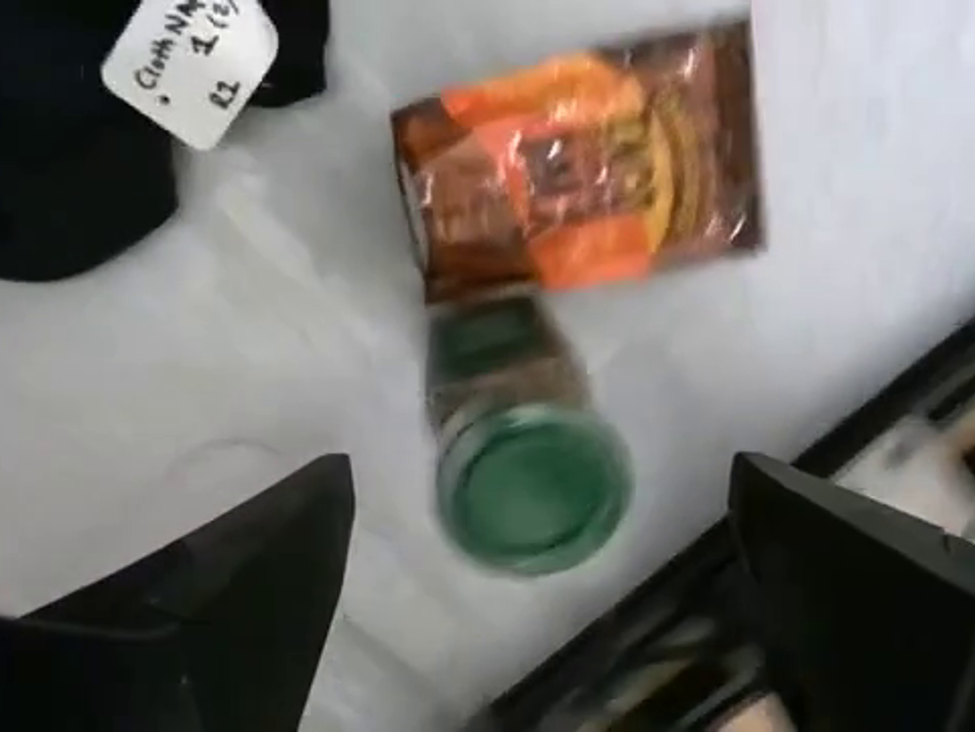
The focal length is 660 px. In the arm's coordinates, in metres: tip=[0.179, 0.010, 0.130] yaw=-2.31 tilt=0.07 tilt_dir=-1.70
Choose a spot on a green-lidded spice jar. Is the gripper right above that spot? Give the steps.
Green-lidded spice jar: at (531, 478)
Going straight down, the gripper lands at: (516, 373)
Gap right in the picture ≈ 0.002 m
Gap up in the picture ≈ -0.020 m
Picture right, in the arm's axes = (cos(yaw), sin(yaw)) = (cos(-2.31), sin(-2.31)) = (-0.674, -0.739)
Picture up, in the arm's axes = (-sin(yaw), cos(yaw)) = (0.739, -0.674)
Move = gap right * picture right + gap up * picture up = 0.002 * (-0.674, -0.739) + (-0.020) * (0.739, -0.674) = (-0.016, 0.012) m
Goal = tip + move = (0.179, 0.010) + (-0.016, 0.012) = (0.163, 0.022) m
Length of the move = sqrt((-0.016)^2 + 0.012^2) = 0.02000 m
Lined up (within 0.02 m)? 0.02000 >= 0.02, so no
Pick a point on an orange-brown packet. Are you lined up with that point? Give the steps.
Orange-brown packet: at (586, 165)
Going straight down, the gripper lands at: (516, 373)
Gap right in the picture ≈ 0.032 m
Gap up in the picture ≈ 0.047 m
Picture right, in the arm's axes = (cos(yaw), sin(yaw)) = (cos(-2.31), sin(-2.31)) = (-0.674, -0.739)
Picture up, in the arm's axes = (-sin(yaw), cos(yaw)) = (0.739, -0.674)
Move = gap right * picture right + gap up * picture up = 0.032 * (-0.674, -0.739) + 0.047 * (0.739, -0.674) = (0.013, -0.055) m
Goal = tip + move = (0.179, 0.010) + (0.013, -0.055) = (0.192, -0.045) m
Length of the move = sqrt(0.013^2 + (-0.055)^2) = 0.057 m
Lined up (within 0.02 m)? 0.057 >= 0.02, so no
